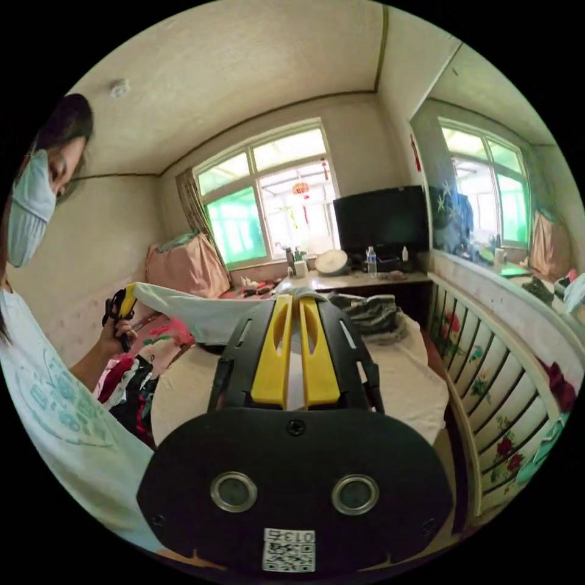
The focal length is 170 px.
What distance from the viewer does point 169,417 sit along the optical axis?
486 mm

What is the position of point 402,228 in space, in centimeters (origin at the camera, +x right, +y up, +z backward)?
(100.1, 61.9, -130.4)

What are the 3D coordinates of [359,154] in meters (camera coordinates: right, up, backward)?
(0.727, 1.547, -1.394)

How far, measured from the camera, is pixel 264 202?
6.694 ft

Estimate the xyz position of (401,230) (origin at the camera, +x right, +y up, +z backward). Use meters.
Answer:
(0.998, 0.605, -1.314)

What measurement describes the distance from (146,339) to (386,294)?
2392 mm

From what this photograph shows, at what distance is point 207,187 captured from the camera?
2087mm

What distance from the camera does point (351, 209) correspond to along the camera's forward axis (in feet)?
4.951

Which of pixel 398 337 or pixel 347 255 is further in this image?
pixel 347 255

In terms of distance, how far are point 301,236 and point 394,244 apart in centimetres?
113.1

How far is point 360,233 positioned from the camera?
1570mm

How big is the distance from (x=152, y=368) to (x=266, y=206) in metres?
2.147

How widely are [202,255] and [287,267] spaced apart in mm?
1140

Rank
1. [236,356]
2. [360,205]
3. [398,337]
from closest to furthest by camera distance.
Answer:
[236,356] → [398,337] → [360,205]

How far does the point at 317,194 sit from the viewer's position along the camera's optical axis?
1.841m

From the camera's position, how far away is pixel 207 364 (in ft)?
2.601

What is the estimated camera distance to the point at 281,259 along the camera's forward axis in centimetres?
216.7

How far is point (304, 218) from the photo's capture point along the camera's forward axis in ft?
6.570

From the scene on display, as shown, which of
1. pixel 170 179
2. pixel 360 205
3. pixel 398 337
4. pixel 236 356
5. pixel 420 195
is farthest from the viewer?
pixel 170 179

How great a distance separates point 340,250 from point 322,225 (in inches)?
18.70

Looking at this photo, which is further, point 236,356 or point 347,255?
point 347,255

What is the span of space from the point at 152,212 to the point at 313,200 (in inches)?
101.57
